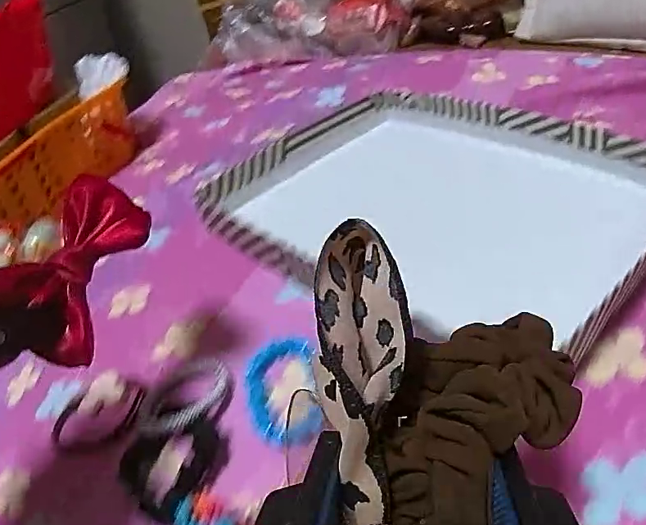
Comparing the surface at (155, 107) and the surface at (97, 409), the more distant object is the surface at (155, 107).
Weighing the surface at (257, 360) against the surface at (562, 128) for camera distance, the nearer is the surface at (257, 360).
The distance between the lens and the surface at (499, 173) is 378 mm.
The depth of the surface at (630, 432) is 182 mm.
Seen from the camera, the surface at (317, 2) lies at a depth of 1004 mm.
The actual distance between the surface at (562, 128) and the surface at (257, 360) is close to 288 mm.
